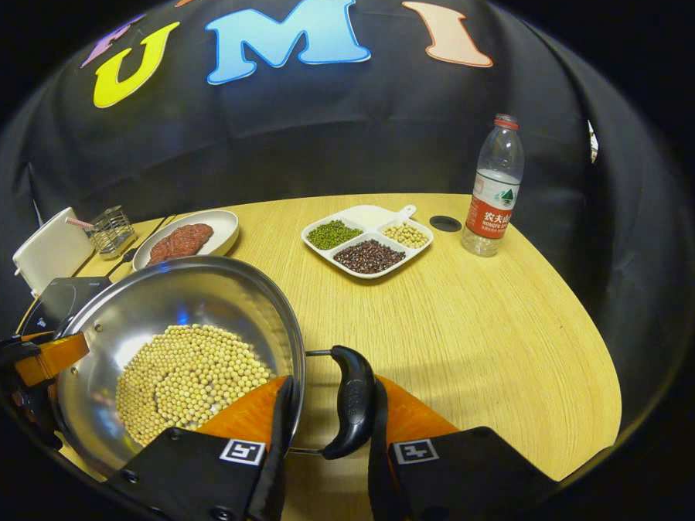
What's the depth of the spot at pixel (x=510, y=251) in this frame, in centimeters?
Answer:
about 33.8 cm
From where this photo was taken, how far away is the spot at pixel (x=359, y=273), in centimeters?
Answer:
about 29.7 cm
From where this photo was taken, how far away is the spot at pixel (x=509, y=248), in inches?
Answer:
about 13.6 in
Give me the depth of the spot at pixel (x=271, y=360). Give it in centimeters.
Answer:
about 18.4 cm
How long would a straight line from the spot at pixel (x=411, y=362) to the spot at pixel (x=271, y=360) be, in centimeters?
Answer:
about 12.4 cm
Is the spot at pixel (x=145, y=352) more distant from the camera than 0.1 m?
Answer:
yes
